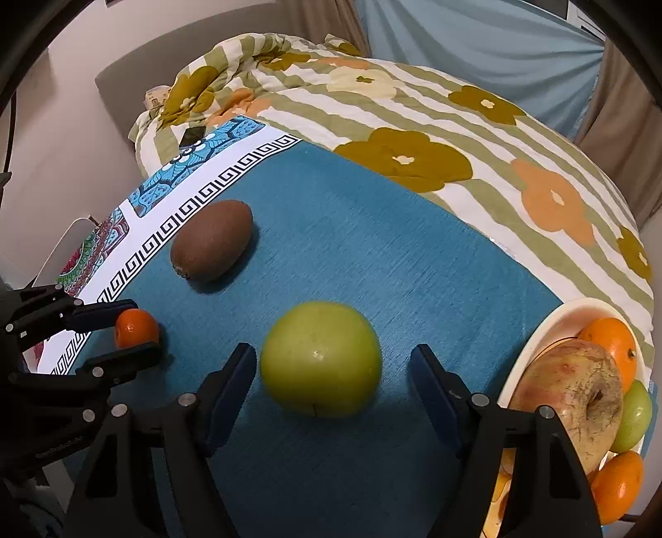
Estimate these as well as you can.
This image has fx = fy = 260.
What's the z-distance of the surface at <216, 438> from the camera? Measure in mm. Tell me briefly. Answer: It's roughly 61 mm from the lens.
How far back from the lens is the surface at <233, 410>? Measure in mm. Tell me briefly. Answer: Approximately 80 mm.
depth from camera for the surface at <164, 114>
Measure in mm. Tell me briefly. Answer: Its depth is about 655 mm.
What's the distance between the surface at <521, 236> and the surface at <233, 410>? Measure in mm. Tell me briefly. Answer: Estimated: 529 mm.
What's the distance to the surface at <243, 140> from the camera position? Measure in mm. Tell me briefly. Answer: It's about 245 mm away.
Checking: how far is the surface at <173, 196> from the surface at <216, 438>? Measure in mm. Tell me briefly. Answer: Around 239 mm.
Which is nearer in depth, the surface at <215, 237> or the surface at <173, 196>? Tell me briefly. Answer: It's the surface at <215, 237>.
